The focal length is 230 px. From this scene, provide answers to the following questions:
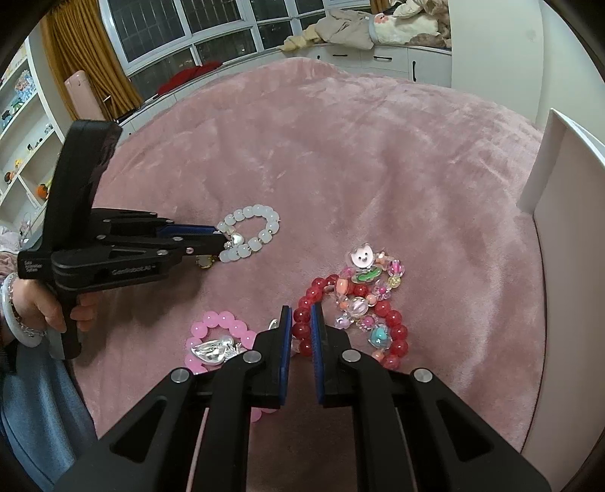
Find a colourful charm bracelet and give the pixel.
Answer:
[363,261]

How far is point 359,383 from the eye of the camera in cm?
6.3

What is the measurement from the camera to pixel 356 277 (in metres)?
0.14

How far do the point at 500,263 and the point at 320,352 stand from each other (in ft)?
0.44

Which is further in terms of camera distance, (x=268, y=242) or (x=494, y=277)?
(x=268, y=242)

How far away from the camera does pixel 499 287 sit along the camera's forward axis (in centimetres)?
10.7

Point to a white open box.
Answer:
(560, 182)

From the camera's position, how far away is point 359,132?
0.770ft

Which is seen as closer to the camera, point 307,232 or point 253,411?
point 253,411

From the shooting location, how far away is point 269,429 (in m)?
0.10

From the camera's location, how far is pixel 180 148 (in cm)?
29.9

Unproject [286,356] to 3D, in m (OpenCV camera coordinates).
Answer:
(-0.006, 0.039, 0.080)

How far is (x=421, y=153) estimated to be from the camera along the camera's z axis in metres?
0.19

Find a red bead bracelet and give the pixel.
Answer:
(393, 322)

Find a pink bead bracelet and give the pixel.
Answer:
[223, 322]

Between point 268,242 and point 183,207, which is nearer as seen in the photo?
point 268,242

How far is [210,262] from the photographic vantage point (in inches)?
7.07

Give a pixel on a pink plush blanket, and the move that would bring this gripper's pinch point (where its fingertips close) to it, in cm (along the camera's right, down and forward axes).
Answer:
(340, 151), offset (3.8, -13.9, 9.1)

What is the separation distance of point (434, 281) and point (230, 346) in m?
0.13

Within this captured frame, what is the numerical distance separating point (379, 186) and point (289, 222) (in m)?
0.08

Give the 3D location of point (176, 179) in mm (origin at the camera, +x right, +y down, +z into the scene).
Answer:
(-168, -96, 265)
